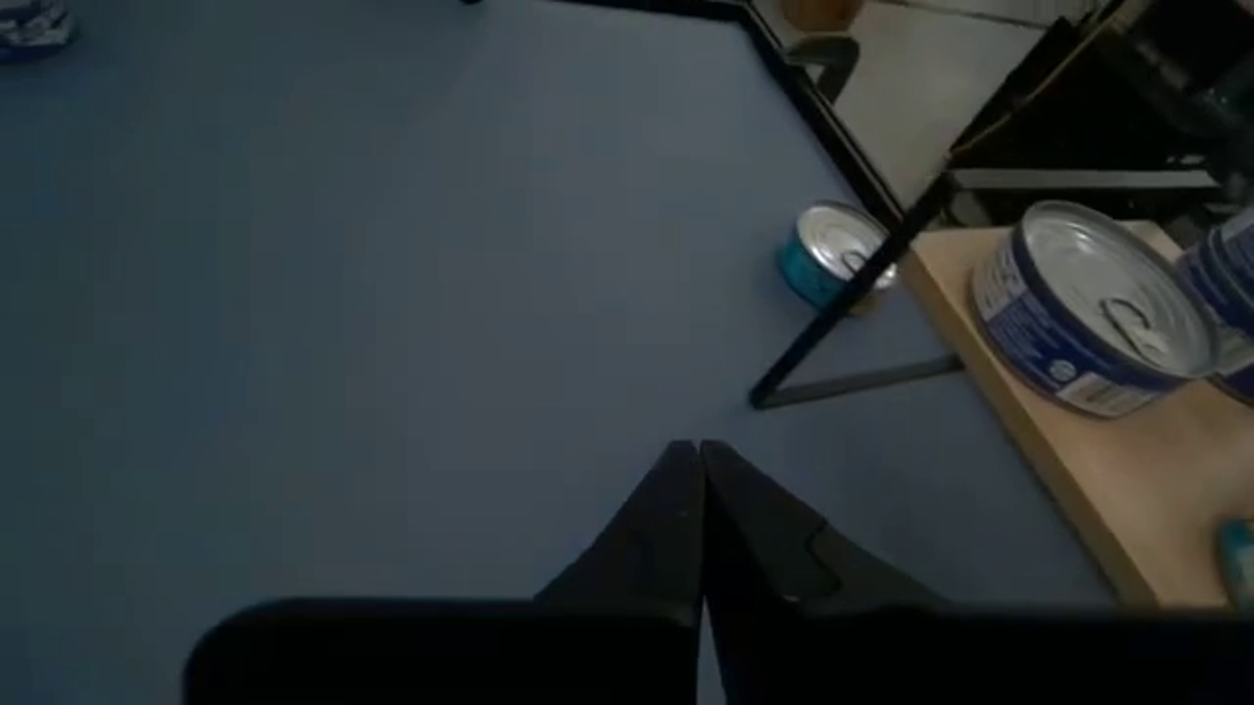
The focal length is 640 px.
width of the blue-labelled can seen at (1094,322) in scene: 8 centimeters.
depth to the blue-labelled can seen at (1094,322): 22 centimeters.
